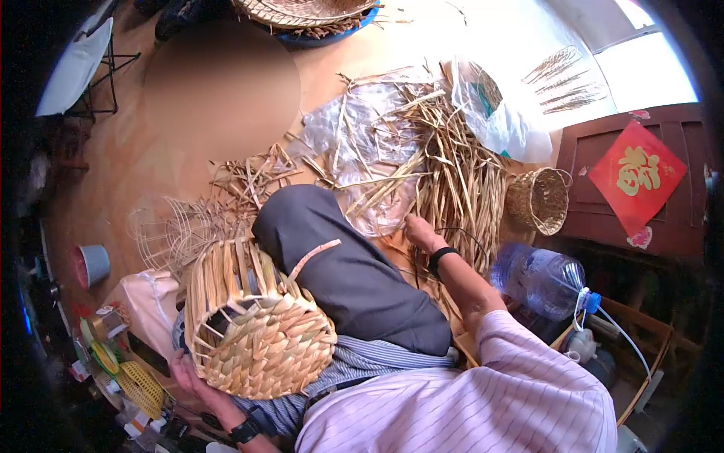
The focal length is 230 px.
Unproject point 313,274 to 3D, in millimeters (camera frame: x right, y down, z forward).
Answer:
(-80, 62, 332)

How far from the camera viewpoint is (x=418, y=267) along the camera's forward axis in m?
0.783

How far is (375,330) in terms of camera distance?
1.117ft

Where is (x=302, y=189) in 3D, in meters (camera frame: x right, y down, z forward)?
(-0.103, -0.066, 0.349)

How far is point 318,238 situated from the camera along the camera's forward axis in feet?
1.058

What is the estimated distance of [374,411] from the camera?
9.24 inches

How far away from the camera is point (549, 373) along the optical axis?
0.479 ft

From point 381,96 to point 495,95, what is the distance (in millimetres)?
445

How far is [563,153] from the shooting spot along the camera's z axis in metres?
0.831

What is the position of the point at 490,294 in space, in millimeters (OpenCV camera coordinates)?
(220, 111, 361)

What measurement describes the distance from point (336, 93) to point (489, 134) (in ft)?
1.816

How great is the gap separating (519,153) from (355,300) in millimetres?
834

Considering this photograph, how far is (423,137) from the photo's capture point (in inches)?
29.02

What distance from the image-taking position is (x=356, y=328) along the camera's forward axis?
33.6 cm

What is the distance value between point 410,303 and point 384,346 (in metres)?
0.082

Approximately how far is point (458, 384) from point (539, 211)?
3.129ft

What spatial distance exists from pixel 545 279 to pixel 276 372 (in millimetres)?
757

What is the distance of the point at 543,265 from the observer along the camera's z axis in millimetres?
594
